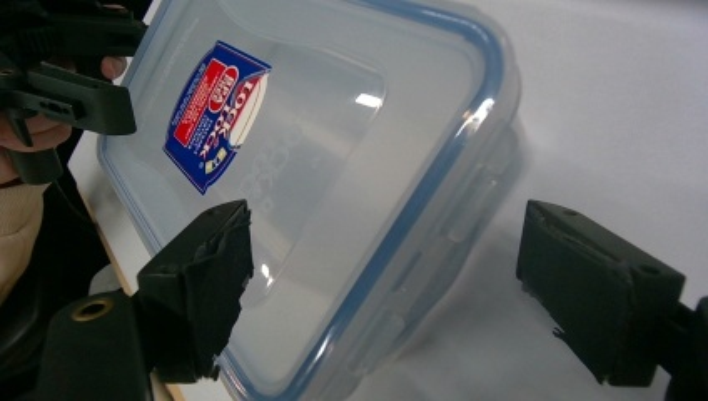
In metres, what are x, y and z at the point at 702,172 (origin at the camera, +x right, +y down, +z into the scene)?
(0.106, -0.008, 0.110)

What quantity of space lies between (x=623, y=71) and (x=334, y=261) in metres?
0.14

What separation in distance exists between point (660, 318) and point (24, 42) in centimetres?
29.1

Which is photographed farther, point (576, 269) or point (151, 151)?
point (151, 151)

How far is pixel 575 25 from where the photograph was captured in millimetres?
139

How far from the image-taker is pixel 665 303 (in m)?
0.06

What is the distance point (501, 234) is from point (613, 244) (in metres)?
0.07

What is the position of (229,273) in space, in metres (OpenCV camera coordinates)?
(-0.027, 0.016, 0.080)

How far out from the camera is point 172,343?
66 millimetres

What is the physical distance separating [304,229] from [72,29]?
0.575ft

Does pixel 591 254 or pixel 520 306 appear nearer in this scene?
pixel 591 254

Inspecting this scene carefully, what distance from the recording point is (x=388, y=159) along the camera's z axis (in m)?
0.17

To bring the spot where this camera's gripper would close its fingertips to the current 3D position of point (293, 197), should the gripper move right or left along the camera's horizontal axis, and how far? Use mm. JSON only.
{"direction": "left", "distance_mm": 42}

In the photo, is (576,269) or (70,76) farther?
(70,76)

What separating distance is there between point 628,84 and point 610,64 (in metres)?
0.01

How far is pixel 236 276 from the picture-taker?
0.273 ft

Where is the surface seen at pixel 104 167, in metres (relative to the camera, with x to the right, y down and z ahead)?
(-0.131, -0.017, 0.189)

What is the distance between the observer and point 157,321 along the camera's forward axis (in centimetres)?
6.5

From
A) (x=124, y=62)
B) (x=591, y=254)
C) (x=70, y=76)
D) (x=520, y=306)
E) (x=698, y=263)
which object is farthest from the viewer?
(x=124, y=62)

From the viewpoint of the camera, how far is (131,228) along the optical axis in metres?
0.30

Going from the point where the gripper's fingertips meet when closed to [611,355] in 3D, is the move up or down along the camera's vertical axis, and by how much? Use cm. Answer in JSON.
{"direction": "down", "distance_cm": 2.2}

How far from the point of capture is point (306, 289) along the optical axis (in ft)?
0.60

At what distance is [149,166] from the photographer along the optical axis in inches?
6.46

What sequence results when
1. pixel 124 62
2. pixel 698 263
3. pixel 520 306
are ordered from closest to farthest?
pixel 698 263 → pixel 520 306 → pixel 124 62

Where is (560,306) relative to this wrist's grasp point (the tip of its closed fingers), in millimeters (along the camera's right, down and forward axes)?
(37, 17, -32)

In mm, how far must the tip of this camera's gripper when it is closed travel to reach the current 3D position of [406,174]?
59

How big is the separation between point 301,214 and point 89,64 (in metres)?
0.16
